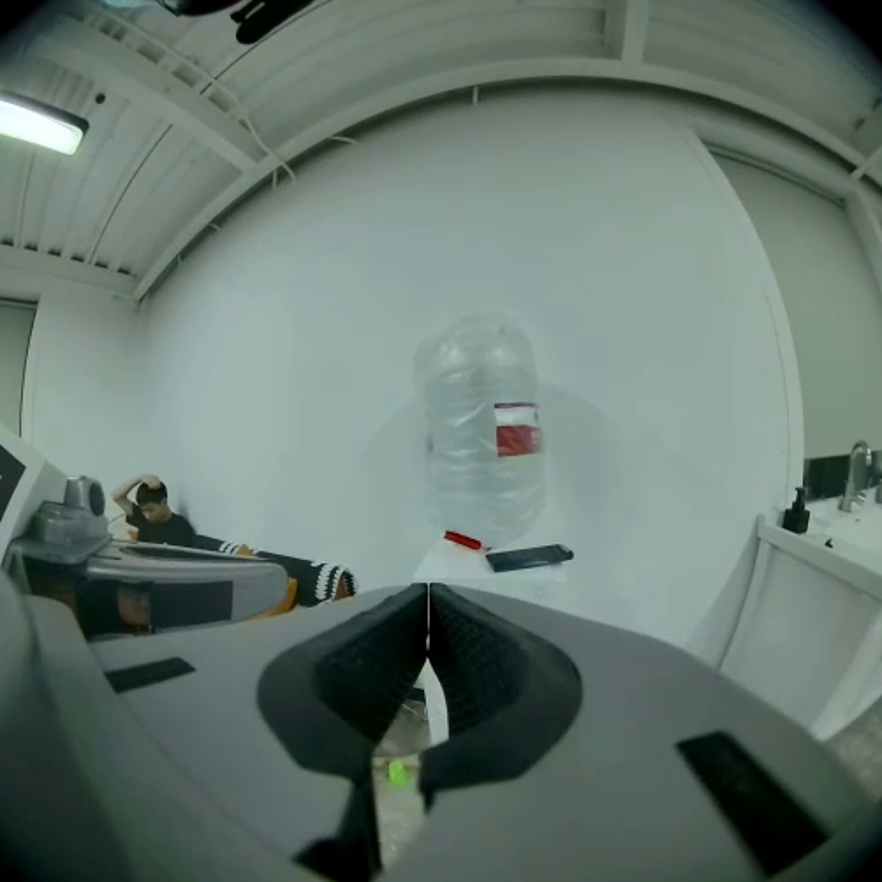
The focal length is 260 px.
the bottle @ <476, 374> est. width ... 22 cm
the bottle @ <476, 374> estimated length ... 46 cm
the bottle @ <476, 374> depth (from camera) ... 49 cm
